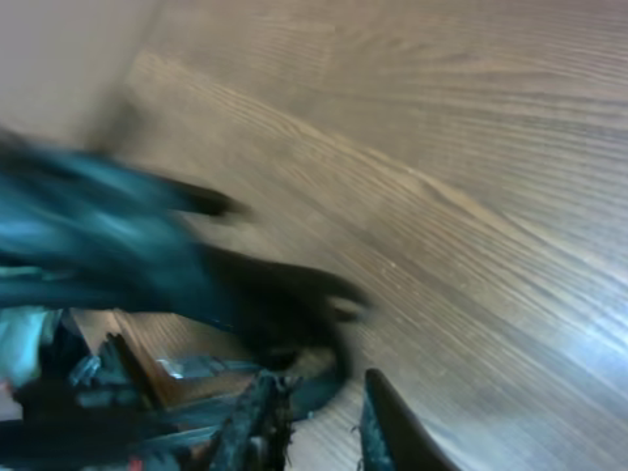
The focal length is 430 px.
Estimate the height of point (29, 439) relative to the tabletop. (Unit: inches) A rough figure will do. Its height is 6 inches.
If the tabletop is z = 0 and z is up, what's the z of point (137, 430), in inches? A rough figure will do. It's 2 inches up.
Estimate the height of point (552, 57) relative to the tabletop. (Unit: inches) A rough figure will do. It's 0 inches up.
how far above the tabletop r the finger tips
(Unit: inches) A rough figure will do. The drop is 10 inches.
